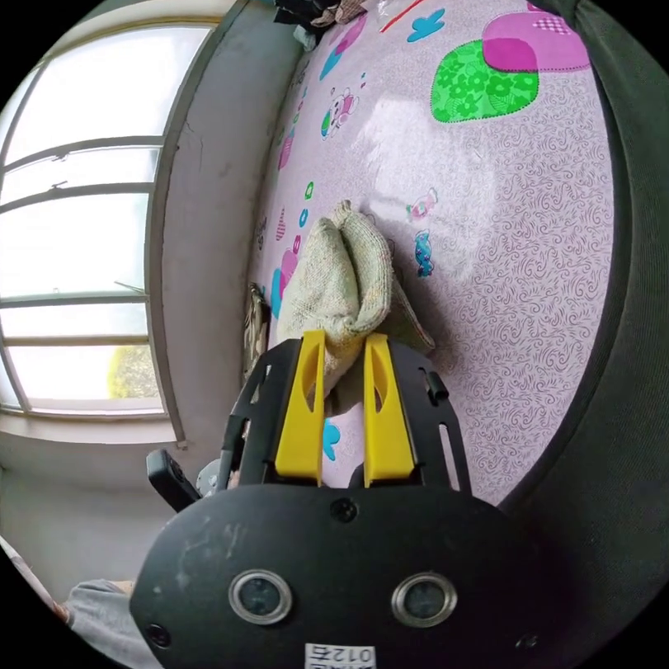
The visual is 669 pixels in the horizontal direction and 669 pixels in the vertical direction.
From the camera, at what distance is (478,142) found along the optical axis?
0.167 meters

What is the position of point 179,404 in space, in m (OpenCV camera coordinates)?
(-1.116, 0.502, 1.411)

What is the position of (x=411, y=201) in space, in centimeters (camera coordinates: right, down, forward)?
(9.9, -17.4, 26.2)

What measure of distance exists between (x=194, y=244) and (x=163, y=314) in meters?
0.432

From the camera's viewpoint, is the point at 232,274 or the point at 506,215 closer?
the point at 506,215

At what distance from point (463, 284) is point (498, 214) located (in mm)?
80

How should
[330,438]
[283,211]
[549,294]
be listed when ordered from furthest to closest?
[283,211]
[330,438]
[549,294]

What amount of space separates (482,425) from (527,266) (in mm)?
159

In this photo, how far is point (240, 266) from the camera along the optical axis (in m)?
1.244

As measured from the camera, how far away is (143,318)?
1264 millimetres

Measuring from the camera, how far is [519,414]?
0.534 feet

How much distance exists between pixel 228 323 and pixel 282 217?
2.827 feet

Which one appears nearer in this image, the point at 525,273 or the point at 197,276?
the point at 525,273

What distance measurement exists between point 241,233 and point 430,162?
3.863 ft

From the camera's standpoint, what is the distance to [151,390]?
1556 millimetres

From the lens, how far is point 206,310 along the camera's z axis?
125.1 centimetres

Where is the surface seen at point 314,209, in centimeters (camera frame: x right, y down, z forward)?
(-5.1, -30.6, 51.8)

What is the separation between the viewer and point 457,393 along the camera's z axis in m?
0.224

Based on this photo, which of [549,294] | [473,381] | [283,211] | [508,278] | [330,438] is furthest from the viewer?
[283,211]

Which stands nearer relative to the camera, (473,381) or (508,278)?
(508,278)

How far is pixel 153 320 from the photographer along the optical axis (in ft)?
3.589

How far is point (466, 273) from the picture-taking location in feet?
0.680

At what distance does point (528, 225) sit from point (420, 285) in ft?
0.461
